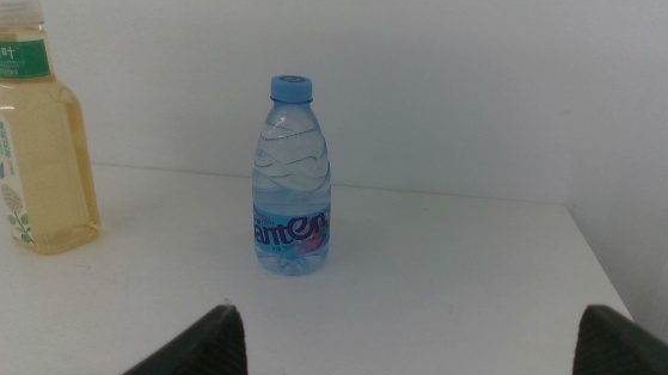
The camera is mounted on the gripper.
> In 3D, how far are the fingertips from the yellowish bottle?
(A) 10 inches
(B) 17 inches
(B) 17 inches
